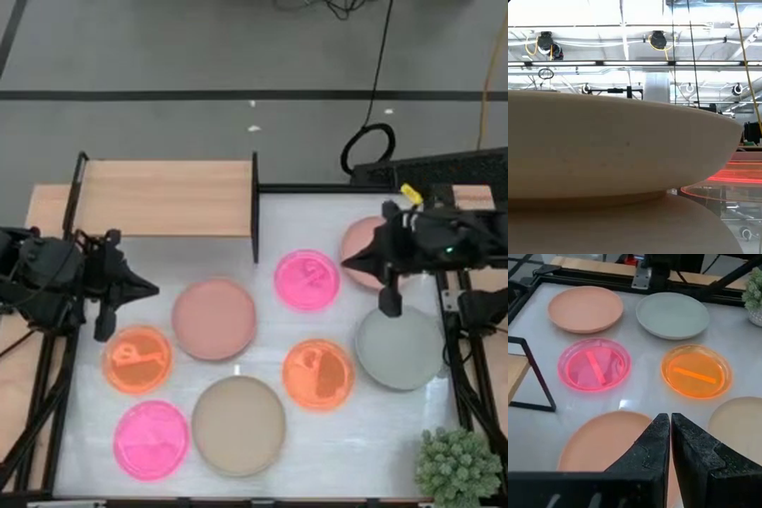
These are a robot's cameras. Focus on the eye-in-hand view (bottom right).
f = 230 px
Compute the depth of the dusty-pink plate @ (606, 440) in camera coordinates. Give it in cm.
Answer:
Somewhere near 40.7 cm.
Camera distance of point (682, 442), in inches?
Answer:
Estimated at 3.1 in.
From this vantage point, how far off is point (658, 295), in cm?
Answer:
I'd estimate 66.5 cm.
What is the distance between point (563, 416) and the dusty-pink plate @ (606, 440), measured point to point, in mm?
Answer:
Straight line: 99 mm.
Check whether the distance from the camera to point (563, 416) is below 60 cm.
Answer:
Yes.
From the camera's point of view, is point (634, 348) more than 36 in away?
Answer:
No.
